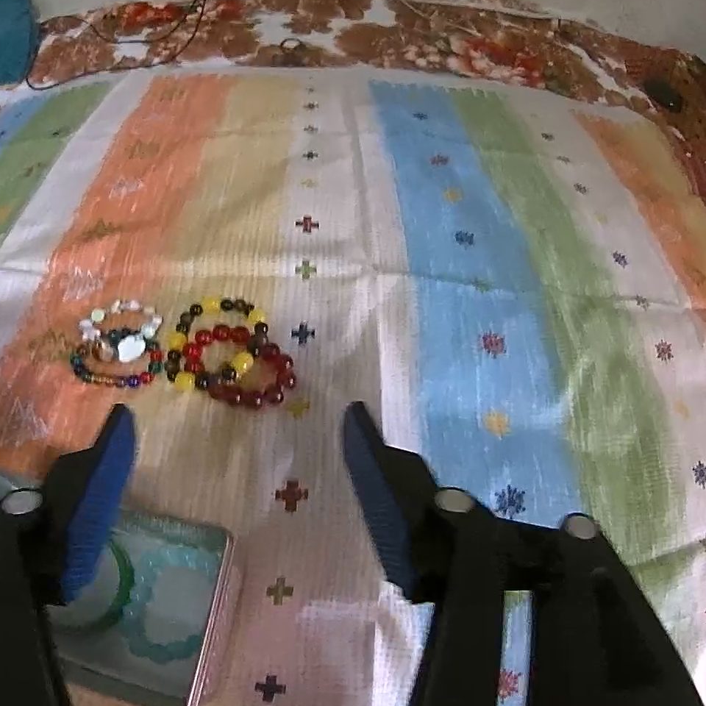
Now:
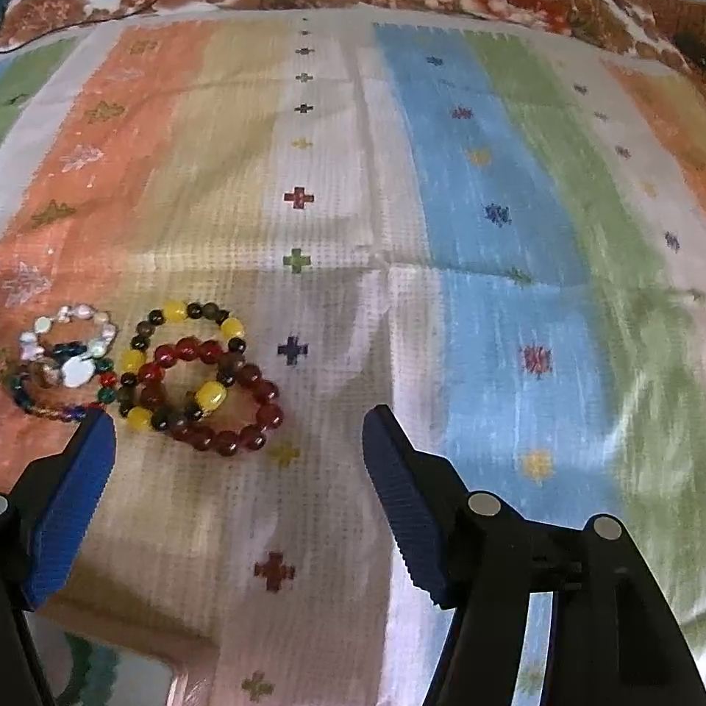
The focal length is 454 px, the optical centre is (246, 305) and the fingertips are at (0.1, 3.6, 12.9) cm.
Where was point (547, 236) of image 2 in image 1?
[505, 255]
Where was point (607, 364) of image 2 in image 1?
[553, 349]
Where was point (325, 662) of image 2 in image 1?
[335, 566]
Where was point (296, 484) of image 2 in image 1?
[307, 429]
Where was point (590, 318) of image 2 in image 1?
[539, 315]
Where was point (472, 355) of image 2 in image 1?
[441, 339]
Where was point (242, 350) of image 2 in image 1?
[265, 331]
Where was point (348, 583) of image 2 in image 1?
[351, 502]
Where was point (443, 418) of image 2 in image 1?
[419, 384]
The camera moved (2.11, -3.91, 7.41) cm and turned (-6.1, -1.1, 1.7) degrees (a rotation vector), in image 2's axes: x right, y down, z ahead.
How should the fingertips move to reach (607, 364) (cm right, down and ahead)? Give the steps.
Match in image 1: (553, 349)
Lens distortion: too large to triangulate
Estimated depth ≈ 20.6 cm
Right of the camera ≈ 21.7 cm
Down from the camera ≈ 3.5 cm
Offset = (right, down, depth) − fingertips = (21.7, 3.5, 20.6) − (0.1, 3.6, 12.9) = (21.6, -0.1, 7.7) cm
Would closing now pinch that exact spot? no
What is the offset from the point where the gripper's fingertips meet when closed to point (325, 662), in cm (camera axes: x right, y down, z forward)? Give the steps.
Match in image 1: (335, 566)
Lens distortion: too large to triangulate
Estimated depth ≈ 14.7 cm
Right of the camera ≈ 3.4 cm
Down from the camera ≈ 15.3 cm
Offset = (right, down, depth) − fingertips = (3.4, 15.3, 14.7) − (0.1, 3.6, 12.9) = (3.3, 11.7, 1.8) cm
Would closing now pinch that exact spot? no
